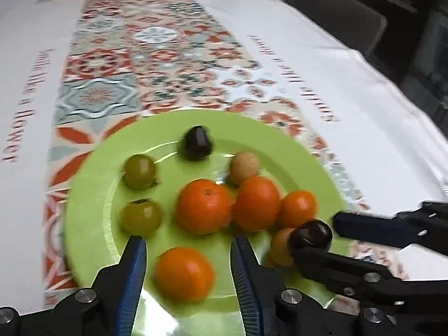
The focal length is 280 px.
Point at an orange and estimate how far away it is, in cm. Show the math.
Position in the image: (183, 271)
Opposite edges: (153, 269), (214, 281)
Size in the image = sqrt((214 - 153)^2 + (281 - 269)^2) = 62 px
Real size ≈ 3.8 cm
Depth = focal length * real size / size in the image = 280 * 3.8 / 62 = 17.2 cm
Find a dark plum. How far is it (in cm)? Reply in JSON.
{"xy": [312, 234], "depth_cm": 14.2}
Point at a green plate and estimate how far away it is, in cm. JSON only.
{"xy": [100, 190], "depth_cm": 20.7}
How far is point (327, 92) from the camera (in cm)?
37.0
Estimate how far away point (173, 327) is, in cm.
14.6
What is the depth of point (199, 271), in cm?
15.9
